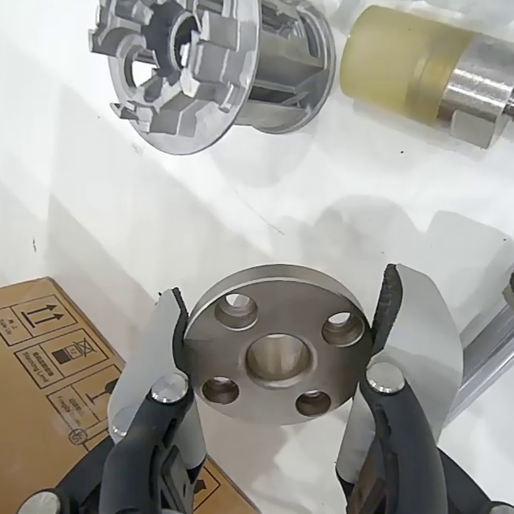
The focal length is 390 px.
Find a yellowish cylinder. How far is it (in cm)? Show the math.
Position in the image: (428, 74)
Edges: (445, 127), (477, 32)
Apparent span = √((477 - 445)² + (127 - 32)²) = 100 px
True span ≈ 2.3 cm
Distance = focal length × true span / apparent span = 390 × 2.3 / 100 = 9.0 cm
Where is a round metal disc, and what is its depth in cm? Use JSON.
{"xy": [278, 357], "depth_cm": 11.4}
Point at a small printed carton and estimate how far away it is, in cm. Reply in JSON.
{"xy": [30, 374], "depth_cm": 23.0}
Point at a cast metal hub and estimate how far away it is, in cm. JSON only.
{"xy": [193, 83], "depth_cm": 9.1}
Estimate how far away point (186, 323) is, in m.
0.11
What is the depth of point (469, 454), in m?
0.14
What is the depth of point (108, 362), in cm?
25.9
